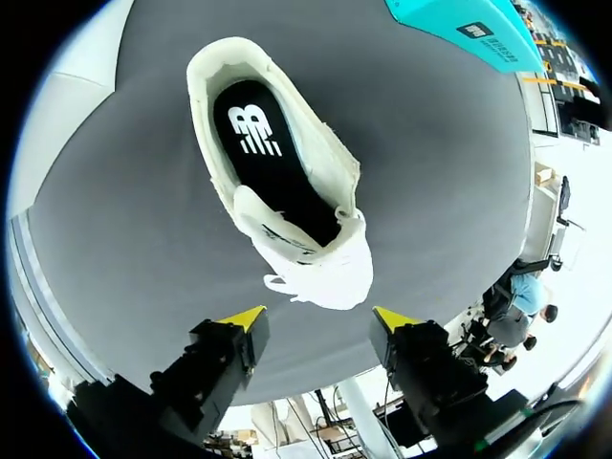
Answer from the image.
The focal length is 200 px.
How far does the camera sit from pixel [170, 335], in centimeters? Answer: 23.3 centimeters
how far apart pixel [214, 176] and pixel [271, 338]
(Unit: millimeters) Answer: 260 millimeters
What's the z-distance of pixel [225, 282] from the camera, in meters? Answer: 0.229 meters
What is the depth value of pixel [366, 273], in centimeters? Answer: 21.5 centimeters
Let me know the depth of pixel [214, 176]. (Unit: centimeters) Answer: 11.7 centimeters
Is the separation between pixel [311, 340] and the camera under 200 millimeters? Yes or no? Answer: No
